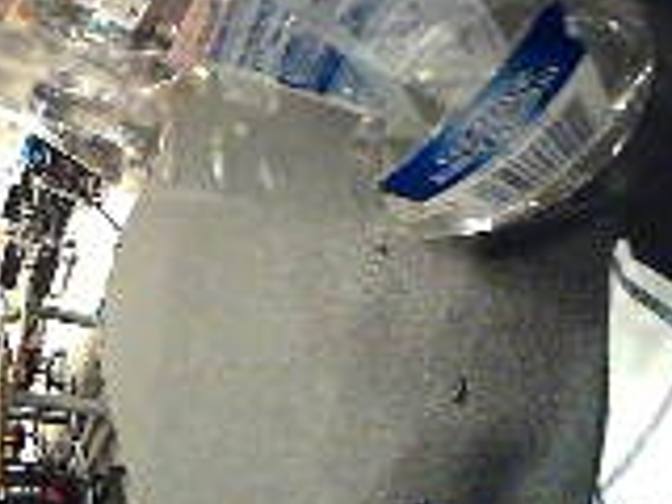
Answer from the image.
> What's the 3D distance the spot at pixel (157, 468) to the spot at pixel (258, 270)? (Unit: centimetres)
18.5
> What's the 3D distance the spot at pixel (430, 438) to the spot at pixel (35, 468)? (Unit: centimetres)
273.2
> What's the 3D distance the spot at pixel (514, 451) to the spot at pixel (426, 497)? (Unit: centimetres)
3.9
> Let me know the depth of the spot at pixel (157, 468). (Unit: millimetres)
194
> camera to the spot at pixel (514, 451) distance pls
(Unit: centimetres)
9.8
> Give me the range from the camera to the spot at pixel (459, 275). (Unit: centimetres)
13.1
